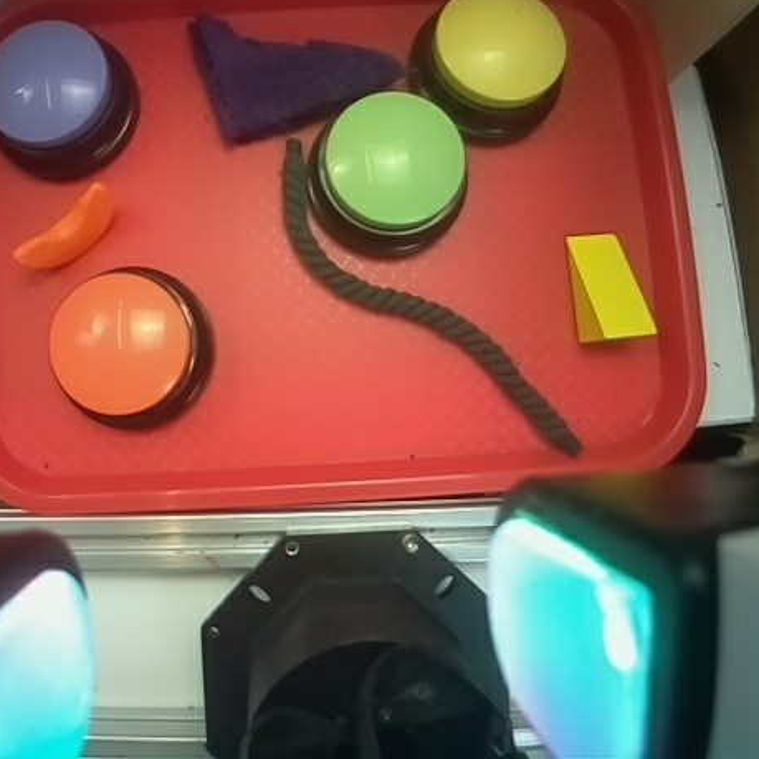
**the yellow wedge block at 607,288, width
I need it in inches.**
1.4 in

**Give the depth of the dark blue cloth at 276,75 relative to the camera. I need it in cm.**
30.5 cm

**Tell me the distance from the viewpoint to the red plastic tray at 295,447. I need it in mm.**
307 mm

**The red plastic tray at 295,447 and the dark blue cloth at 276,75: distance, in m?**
0.211 m

